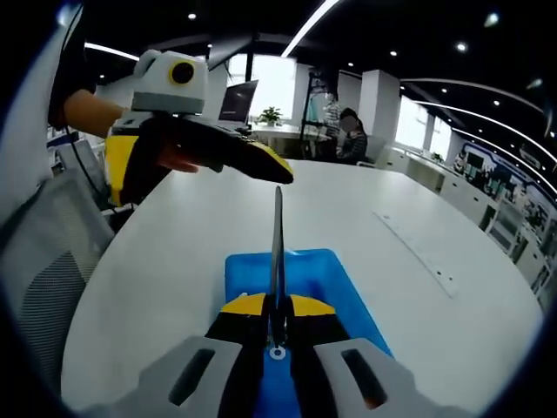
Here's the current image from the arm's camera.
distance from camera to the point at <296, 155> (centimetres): 263.9
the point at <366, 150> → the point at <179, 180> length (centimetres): 215.0
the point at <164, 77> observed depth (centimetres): 10.6
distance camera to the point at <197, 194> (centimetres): 41.4
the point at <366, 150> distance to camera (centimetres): 199.6
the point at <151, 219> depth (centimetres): 30.6
